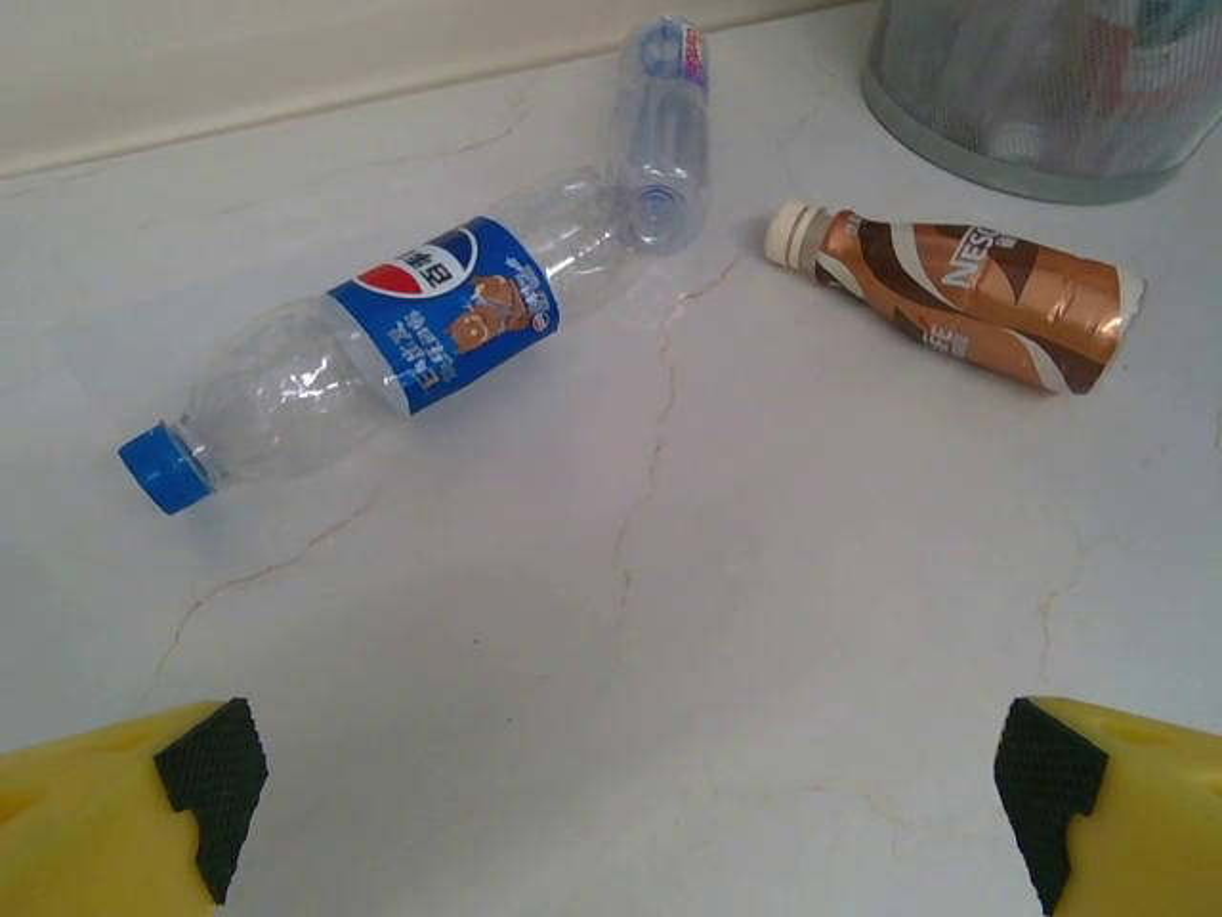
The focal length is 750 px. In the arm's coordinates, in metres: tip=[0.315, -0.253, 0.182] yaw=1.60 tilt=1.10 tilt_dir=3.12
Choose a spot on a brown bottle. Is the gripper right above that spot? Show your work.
Brown bottle: pixel (963, 297)
Where the gripper would land: (578, 903)
Offset right in the image ~ 0.163 m
Offset up in the image ~ 0.223 m
Image right, in the arm's axes = (cos(yaw), sin(yaw)) = (cos(1.60), sin(1.60)) = (-0.029, 1.000)
Image up, in the arm's axes = (-sin(yaw), cos(yaw)) = (-1.000, -0.029)
Move = offset right * image right + offset up * image up = 0.163 * (-0.029, 1.000) + 0.223 * (-1.000, -0.029) = (-0.228, 0.157) m
New position = tip + move = (0.315, -0.253) + (-0.228, 0.157) = (0.087, -0.096) m
Distance to move = sqrt((-0.228)**2 + 0.157**2) = 0.277 m
Lined up (within 0.02 m)? 0.277 >= 0.02, so no
